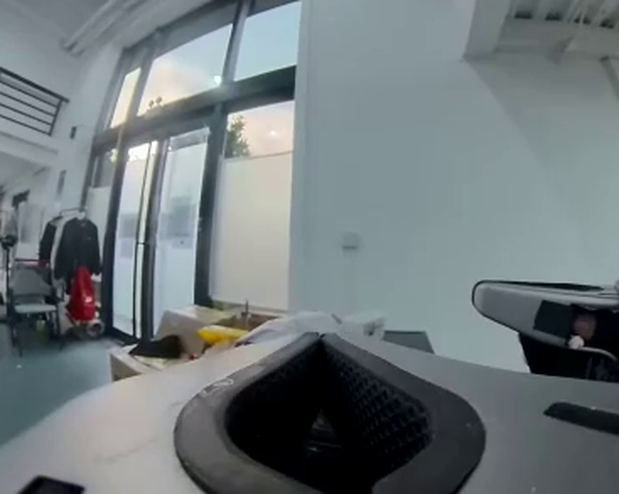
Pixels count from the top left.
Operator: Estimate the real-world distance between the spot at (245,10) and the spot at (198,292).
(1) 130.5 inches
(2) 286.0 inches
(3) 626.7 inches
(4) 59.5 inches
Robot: 1
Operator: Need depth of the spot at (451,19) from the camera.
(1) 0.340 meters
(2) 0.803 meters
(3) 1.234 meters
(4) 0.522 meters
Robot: 3
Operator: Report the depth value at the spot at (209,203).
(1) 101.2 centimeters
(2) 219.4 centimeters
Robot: 2
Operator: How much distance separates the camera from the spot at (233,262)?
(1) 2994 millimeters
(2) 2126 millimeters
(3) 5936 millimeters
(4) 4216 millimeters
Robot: 2
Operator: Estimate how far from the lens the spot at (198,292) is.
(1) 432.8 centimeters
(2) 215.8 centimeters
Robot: 2
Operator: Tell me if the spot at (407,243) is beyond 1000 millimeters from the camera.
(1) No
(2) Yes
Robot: 2
